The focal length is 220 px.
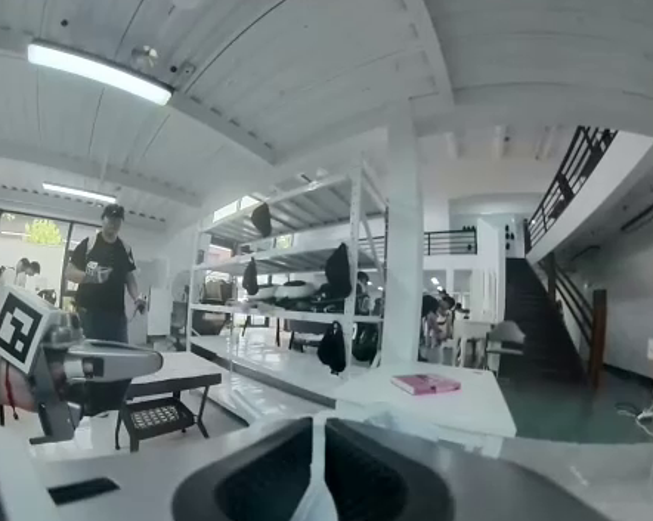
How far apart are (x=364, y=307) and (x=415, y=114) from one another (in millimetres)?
1685

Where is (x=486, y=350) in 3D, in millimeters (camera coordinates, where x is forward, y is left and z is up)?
(2412, -2147, -1099)

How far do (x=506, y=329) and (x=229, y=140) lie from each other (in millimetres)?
3954

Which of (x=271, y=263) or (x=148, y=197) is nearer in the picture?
(x=271, y=263)

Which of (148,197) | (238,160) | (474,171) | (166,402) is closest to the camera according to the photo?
(166,402)

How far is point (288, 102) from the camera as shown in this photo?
1.94 meters

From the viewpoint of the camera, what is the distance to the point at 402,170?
5.443 feet

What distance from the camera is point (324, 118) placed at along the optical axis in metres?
2.13

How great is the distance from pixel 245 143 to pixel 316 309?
200.7 centimetres

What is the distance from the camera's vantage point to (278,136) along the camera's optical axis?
238.7cm

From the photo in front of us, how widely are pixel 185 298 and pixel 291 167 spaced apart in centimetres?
395.0

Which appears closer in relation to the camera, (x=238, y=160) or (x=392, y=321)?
(x=392, y=321)

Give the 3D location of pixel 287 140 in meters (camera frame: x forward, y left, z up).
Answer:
(2.451, 0.431, 1.368)

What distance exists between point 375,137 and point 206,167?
225.4cm

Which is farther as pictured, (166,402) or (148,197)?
(148,197)

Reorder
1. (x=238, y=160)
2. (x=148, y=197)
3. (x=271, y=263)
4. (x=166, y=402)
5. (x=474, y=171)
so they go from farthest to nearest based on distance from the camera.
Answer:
(x=474, y=171)
(x=148, y=197)
(x=238, y=160)
(x=271, y=263)
(x=166, y=402)

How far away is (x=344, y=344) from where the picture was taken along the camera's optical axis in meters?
1.08

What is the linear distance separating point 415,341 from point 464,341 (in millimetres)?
2015

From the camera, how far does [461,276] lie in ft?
18.67

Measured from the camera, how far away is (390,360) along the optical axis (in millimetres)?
1357

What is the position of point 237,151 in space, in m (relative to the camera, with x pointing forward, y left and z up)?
(2.561, 1.059, 1.356)

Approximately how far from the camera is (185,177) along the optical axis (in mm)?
3065

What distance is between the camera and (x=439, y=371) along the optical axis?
1062 mm
